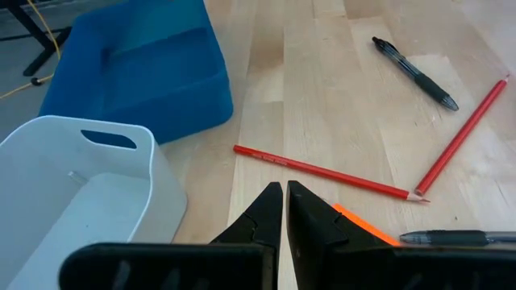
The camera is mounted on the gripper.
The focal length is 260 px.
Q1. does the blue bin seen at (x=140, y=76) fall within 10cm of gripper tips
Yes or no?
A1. no

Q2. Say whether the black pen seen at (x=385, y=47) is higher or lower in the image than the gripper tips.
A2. higher

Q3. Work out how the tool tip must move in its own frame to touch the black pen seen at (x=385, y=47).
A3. 14.1cm to the right, then 6.2cm up, then 24.1cm forward

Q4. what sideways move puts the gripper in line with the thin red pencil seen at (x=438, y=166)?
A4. 13.8cm to the right

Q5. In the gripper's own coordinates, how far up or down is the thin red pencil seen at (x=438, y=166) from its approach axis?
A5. 3.3cm down

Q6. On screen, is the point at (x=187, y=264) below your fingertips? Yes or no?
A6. yes

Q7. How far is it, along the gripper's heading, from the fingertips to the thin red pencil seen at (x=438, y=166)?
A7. roughly 10.2cm

